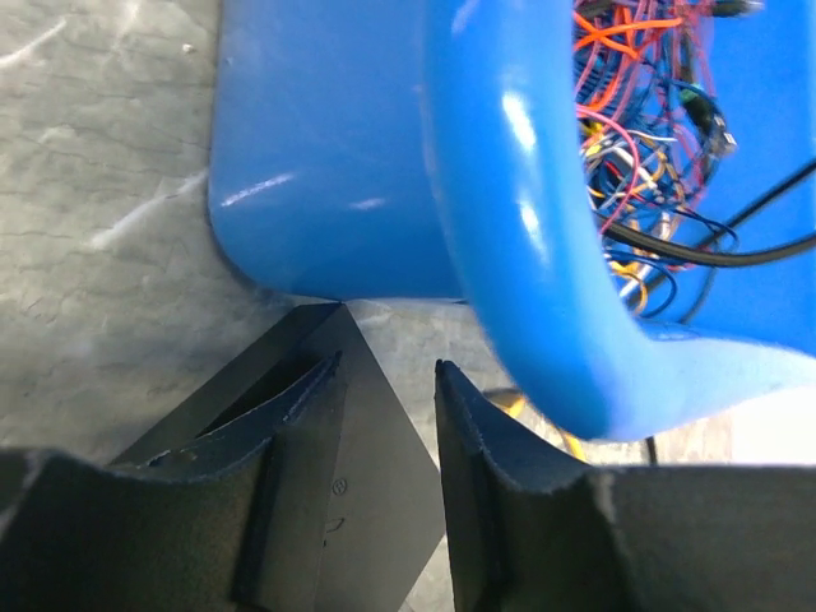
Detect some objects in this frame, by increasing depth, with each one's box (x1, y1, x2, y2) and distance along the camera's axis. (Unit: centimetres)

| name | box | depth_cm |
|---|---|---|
| black cable | [604, 223, 816, 268] | 21.3 |
| black cable | [678, 268, 718, 325] | 35.4 |
| black cable | [674, 209, 740, 252] | 35.5 |

